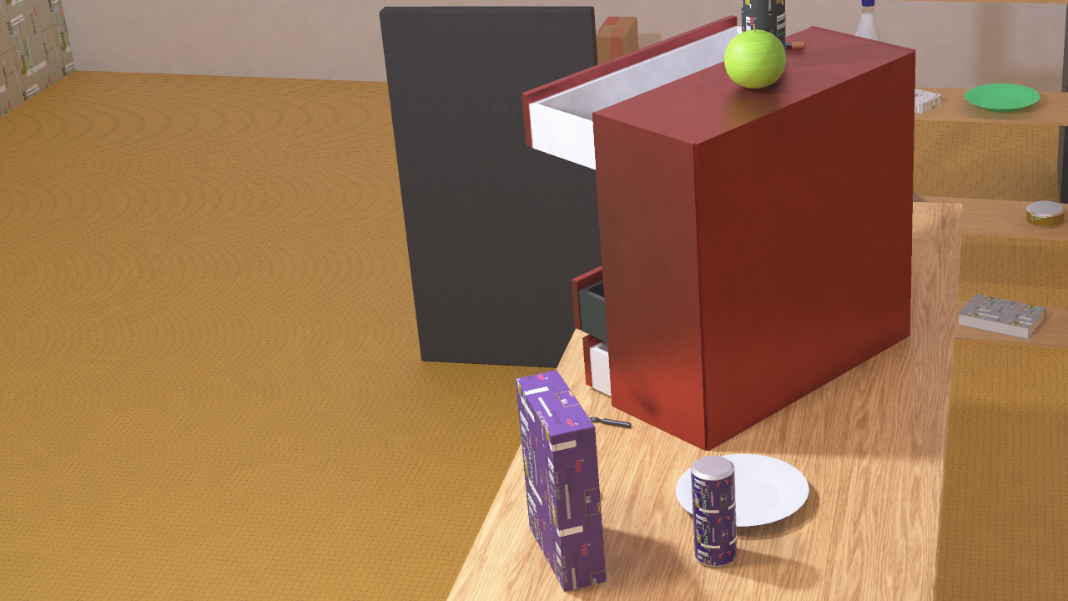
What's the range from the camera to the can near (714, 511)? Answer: Approximately 2.1 metres.
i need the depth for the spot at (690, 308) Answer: Approximately 2.3 metres.
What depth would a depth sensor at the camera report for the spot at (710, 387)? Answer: Approximately 2.4 metres.
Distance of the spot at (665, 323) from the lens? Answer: Approximately 2.4 metres.
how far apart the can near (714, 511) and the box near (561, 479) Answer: Approximately 0.2 metres.
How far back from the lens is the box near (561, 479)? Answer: Approximately 2.1 metres.
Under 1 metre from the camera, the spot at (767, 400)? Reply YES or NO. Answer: NO.
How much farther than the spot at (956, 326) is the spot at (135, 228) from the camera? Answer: Approximately 1.0 metres.
